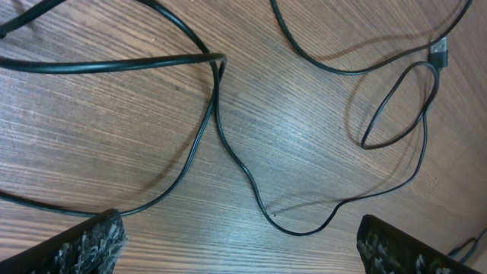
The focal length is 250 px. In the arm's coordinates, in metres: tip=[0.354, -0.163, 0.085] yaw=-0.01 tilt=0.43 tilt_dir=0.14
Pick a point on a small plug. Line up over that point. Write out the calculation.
Small plug: at (438, 49)
Where the gripper would land: (187, 135)
Error right in the picture ≈ 0.252 m
Error up in the picture ≈ 0.058 m
Picture right, in the arm's axes = (cos(yaw), sin(yaw)) = (cos(-0.01), sin(-0.01)) = (1.000, -0.010)
Picture up, in the arm's axes = (-sin(yaw), cos(yaw)) = (0.010, 1.000)
Move = error right × picture right + error up × picture up = 0.252 × (1.000, -0.010) + 0.058 × (0.010, 1.000) = (0.253, 0.055) m
New position = tip + move = (0.354, -0.163) + (0.253, 0.055) = (0.607, -0.108) m
Distance to move = √(0.253² + 0.055²) = 0.259 m
Lined up before the move (within 0.02 m)? 0.259 ≥ 0.02, so no
